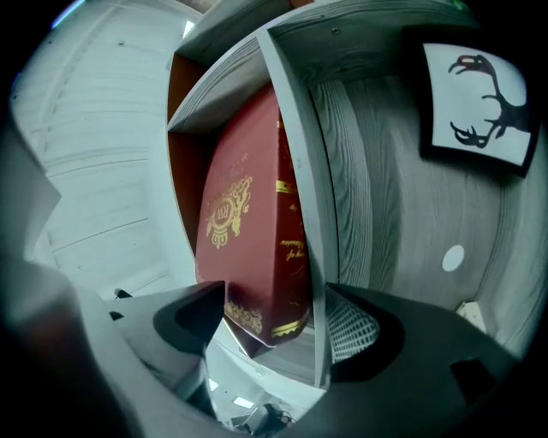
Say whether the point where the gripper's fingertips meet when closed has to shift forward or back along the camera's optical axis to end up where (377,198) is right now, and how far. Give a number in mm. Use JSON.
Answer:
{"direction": "forward", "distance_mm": 45}

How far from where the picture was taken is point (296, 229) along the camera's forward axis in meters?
0.08

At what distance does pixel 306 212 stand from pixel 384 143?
0.17 meters

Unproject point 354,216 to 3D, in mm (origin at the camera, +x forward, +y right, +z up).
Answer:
(166, 113, 2)

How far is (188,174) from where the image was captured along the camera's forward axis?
197 millimetres

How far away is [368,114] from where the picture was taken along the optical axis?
126mm

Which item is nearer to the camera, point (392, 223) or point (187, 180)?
point (392, 223)

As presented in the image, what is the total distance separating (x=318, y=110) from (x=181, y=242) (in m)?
0.72

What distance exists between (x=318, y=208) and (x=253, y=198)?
0.05 metres

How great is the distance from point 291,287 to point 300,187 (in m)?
0.07

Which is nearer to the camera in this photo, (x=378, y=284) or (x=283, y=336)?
(x=283, y=336)

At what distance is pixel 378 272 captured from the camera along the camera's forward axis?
6.75 inches

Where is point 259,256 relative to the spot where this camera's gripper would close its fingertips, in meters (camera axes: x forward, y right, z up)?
(-0.021, -0.004, 0.027)

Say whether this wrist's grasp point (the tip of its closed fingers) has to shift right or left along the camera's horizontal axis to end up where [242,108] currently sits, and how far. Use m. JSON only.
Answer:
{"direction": "left", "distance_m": 0.043}

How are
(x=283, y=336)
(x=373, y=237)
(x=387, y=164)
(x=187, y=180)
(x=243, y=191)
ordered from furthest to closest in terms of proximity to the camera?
(x=187, y=180) → (x=373, y=237) → (x=387, y=164) → (x=243, y=191) → (x=283, y=336)

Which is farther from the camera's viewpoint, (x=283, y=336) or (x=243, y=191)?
(x=243, y=191)

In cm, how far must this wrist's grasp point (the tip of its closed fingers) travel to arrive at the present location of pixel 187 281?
91.0

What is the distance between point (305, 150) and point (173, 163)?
0.22 metres

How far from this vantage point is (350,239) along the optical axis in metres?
0.18

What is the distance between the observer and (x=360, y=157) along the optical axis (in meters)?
0.15

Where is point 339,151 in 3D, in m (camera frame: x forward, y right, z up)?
(0.153, 0.087, 0.089)

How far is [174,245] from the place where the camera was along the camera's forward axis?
0.65 metres

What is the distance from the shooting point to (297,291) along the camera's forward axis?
0.266ft

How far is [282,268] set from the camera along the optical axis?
77mm

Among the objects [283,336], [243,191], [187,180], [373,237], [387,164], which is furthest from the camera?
[187,180]

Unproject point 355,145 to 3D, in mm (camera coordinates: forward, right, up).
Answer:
(144, 108, 98)

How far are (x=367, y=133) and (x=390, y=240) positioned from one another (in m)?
0.16
